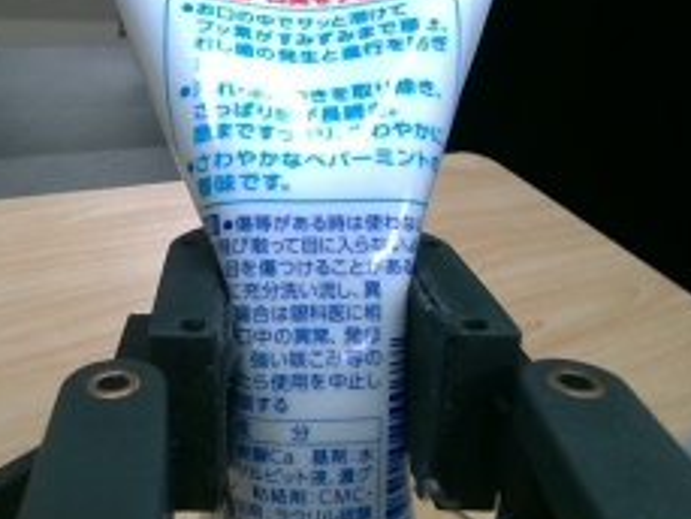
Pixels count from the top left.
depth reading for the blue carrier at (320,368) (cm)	blue carrier not found
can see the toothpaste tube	YES
